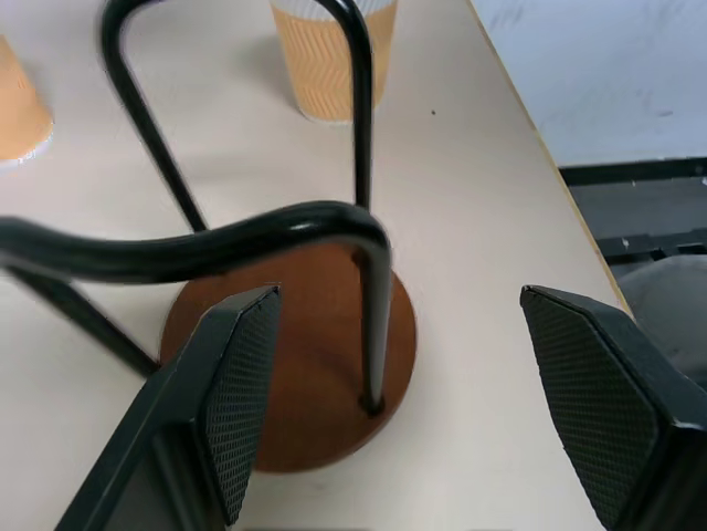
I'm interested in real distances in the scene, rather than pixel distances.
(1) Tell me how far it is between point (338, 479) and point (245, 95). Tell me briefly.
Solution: About 23.1 centimetres, straight-line.
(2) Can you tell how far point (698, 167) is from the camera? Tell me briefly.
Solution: 98.7 centimetres from the camera.
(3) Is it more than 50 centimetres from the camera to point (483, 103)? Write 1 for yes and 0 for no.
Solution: 0
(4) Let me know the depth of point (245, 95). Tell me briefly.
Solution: 27.7 centimetres.
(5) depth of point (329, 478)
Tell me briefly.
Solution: Roughly 15.7 centimetres from the viewpoint.
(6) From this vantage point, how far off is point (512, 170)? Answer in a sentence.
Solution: I'd estimate 24.3 centimetres.
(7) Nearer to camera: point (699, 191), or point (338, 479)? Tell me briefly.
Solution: Going with point (338, 479).
